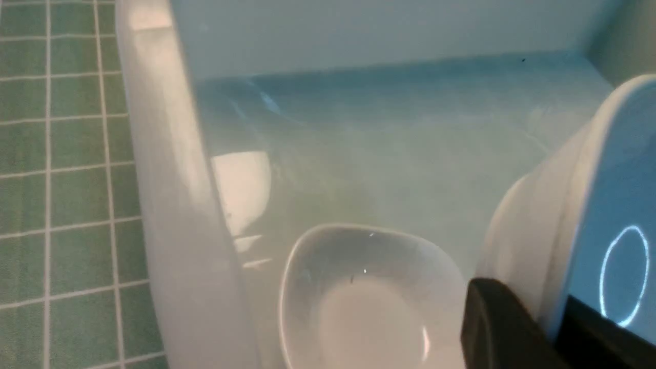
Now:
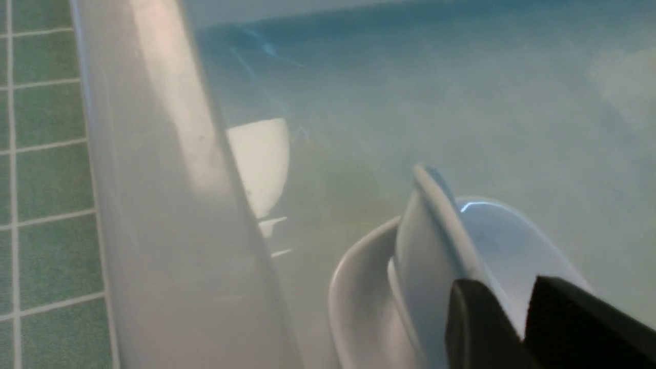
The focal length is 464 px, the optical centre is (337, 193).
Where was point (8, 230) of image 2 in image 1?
[42, 234]
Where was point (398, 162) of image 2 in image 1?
[352, 197]
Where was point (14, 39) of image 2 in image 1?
[52, 79]
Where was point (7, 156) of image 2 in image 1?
[43, 174]
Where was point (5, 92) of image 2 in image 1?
[43, 123]
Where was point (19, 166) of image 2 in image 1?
[53, 183]
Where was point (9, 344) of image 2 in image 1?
[40, 320]
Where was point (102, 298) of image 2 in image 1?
[112, 290]
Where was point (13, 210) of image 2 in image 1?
[47, 218]
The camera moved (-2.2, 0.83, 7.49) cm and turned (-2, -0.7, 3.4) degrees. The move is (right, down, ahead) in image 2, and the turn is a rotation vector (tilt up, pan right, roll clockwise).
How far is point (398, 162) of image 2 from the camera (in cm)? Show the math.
In image 1: (352, 197)
Lens distortion: small
Without the rotation = (352, 197) rotated by (2, 0.7, -3.4) degrees = (357, 180)
Parallax in x = 357 - 398 = -41 px
Pixels from centre = 357 - 337 = 20 px
Depth = (focal length * move right - pixels from centre * move ahead) / parallax = (464 * (-2.2) - 20 * 7.49) / (-41) = (-1020.8 - 149.8) / (-41) = -1170.6 / (-41) = 28.6 cm
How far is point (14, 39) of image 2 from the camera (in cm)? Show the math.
In image 1: (52, 79)
Lens distortion: small
Without the rotation = (52, 79) rotated by (2, 0.7, -3.4) degrees = (51, 80)
Parallax in y = 80 - 39 = 41 px
Pixels from centre = 80 - 193 = -113 px
Depth = (focal length * move down - pixels from centre * move ahead) / parallax = (464 * 0.83 - (-113) * 7.49) / 41 = (385.12 - (-846.37)) / 41 = 1231.49 / 41 = 30.0 cm
